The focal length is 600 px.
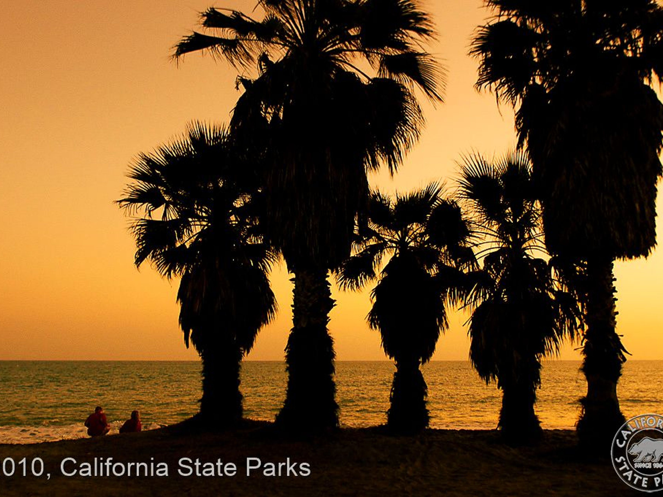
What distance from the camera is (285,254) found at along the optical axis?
52.1 ft

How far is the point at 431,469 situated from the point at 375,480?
1766 mm

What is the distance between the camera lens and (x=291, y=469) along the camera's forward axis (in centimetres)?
1311

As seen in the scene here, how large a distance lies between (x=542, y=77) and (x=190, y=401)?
56953 millimetres

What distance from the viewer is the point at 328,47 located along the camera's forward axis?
16.4m

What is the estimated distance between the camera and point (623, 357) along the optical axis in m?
13.9

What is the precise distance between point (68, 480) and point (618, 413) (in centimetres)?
1230

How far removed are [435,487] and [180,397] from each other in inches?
2444

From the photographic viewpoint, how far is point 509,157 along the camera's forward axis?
1900cm

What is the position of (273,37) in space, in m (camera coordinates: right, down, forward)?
(-1.55, -5.67, 16.03)

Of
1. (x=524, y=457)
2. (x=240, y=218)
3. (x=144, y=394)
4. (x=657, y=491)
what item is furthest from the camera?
(x=144, y=394)

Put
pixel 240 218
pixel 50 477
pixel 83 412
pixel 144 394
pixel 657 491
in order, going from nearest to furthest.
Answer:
pixel 657 491 < pixel 50 477 < pixel 240 218 < pixel 83 412 < pixel 144 394

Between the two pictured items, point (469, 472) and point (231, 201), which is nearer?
point (469, 472)

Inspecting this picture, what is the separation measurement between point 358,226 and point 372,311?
330cm

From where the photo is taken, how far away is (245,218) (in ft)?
62.8

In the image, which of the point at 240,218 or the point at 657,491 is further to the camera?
the point at 240,218

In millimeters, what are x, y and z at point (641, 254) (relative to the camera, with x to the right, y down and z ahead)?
(7192, 144, 14013)

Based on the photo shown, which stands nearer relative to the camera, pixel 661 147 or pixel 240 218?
pixel 661 147

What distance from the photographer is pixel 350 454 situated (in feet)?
47.2

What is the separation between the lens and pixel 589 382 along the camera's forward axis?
14351mm

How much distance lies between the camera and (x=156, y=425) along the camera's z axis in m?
40.5

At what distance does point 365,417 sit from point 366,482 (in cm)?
3588

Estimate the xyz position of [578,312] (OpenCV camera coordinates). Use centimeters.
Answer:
(702, 182, 1717)
